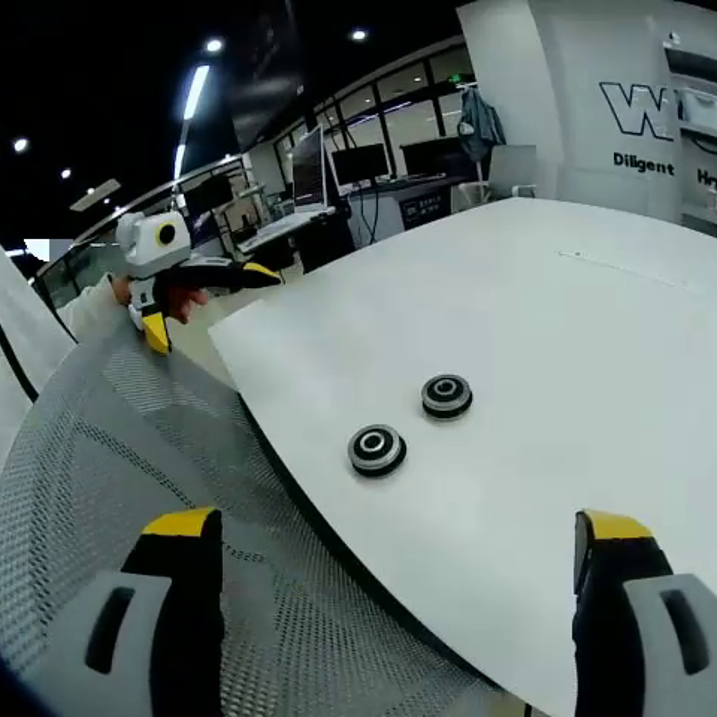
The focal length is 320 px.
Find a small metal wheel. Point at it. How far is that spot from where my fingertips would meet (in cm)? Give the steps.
Where the fingertips would meet: pixel (396, 511), depth: about 12.5 cm
Small metal wheel: pixel (377, 448), depth: about 22.8 cm
Ahead = object depth - fingertip depth = 22.8 - 12.5 = 10.3 cm
Right of the fingertips: about -1.1 cm
Down from the fingertips: about -0.1 cm
Straight-line distance = sqrt(ahead^2 + right^2 + down^2) = sqrt(10.3^2 + (-1.1)^2 + (-0.1)^2) = 10.4 cm
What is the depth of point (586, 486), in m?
0.177
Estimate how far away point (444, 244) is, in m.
0.618
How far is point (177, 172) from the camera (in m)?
3.301
